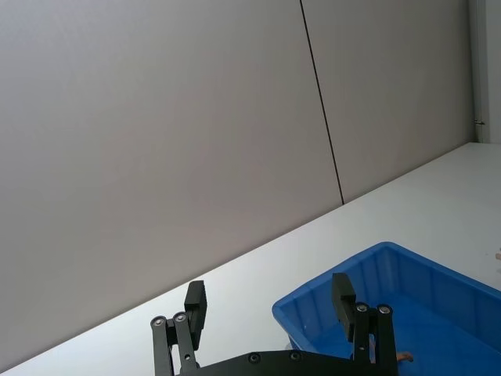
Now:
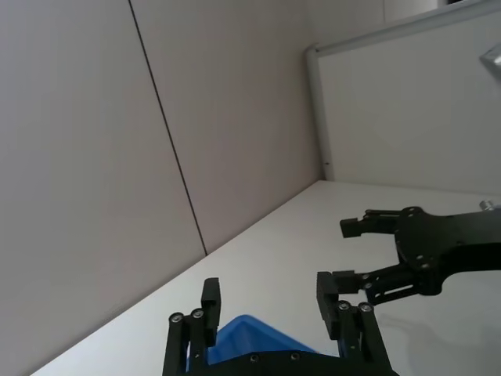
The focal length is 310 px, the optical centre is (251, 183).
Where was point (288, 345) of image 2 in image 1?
[430, 265]
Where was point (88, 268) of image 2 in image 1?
[250, 198]
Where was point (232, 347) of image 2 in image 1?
[374, 265]
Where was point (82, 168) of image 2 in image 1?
[250, 116]
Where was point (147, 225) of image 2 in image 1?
[296, 170]
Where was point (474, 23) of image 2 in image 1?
out of view
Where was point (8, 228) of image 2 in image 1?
[202, 159]
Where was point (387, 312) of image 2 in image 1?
out of view
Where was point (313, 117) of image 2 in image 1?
[471, 70]
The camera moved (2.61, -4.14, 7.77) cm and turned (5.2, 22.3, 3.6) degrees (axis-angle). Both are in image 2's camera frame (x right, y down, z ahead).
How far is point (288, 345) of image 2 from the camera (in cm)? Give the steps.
In image 1: (430, 265)
Lens distortion: small
Corrected for the turn = (430, 265) rotated by (-5.2, -22.3, -3.6) degrees = (300, 276)
Parallax in y = 276 - 345 = -69 px
Pixels from centre = 276 - 183 = 93 px
Depth = (focal length · move down - pixels from centre · move ahead) / parallax = (310 · (-4.14) - 93 · 7.77) / (-69) = (-1283.4 - 722.61) / (-69) = -2006.01 / (-69) = 29.1 cm
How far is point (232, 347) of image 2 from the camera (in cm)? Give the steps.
In image 1: (374, 265)
Lens distortion: small
Corrected for the turn = (374, 265) rotated by (-5.2, -22.3, -3.6) degrees = (254, 285)
Parallax in y = 285 - 347 = -62 px
Pixels from centre = 285 - 183 = 102 px
Depth = (focal length · move down - pixels from centre · move ahead) / parallax = (310 · (-4.14) - 102 · 7.77) / (-62) = (-1283.4 - 792.54) / (-62) = -2075.94 / (-62) = 33.5 cm
